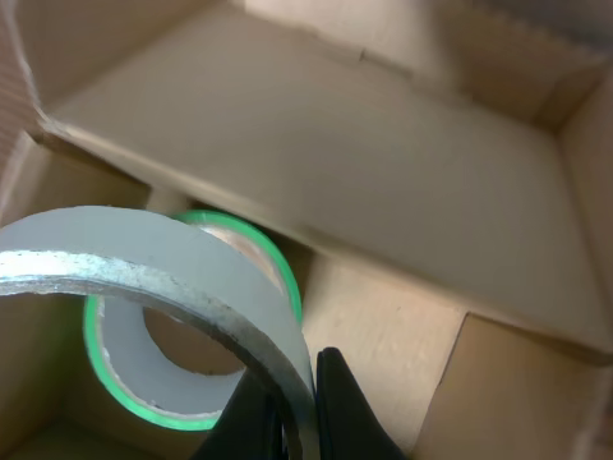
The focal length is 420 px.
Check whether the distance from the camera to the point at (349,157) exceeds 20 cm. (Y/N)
N
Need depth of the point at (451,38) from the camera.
approx. 20.0 cm
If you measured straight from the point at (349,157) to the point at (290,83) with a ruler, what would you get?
approx. 4.9 cm
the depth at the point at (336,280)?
approx. 22.3 cm
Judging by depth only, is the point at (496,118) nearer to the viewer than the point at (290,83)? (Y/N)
N
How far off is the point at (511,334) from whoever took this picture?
approx. 17.9 cm
